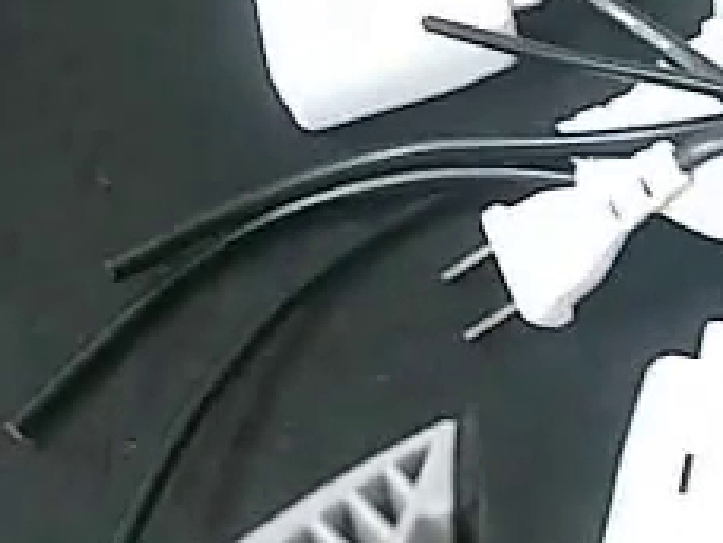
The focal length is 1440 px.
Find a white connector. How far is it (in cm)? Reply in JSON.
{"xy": [556, 246], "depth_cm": 26.0}
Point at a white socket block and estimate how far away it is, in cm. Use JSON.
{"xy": [350, 55], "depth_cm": 28.3}
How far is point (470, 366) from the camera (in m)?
0.271
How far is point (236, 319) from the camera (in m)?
0.281
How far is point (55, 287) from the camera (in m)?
0.289
